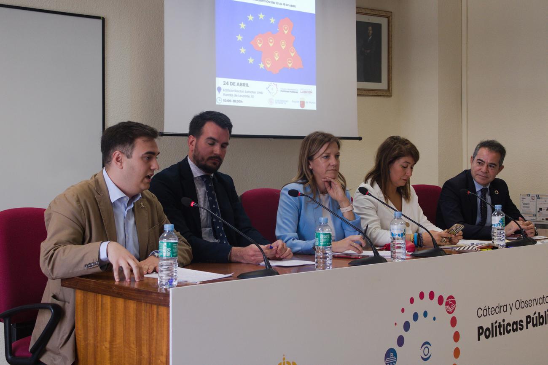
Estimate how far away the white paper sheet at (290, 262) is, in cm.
212.5
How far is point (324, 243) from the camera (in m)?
2.021
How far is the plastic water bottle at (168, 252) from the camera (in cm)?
160.2
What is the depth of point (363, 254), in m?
2.418
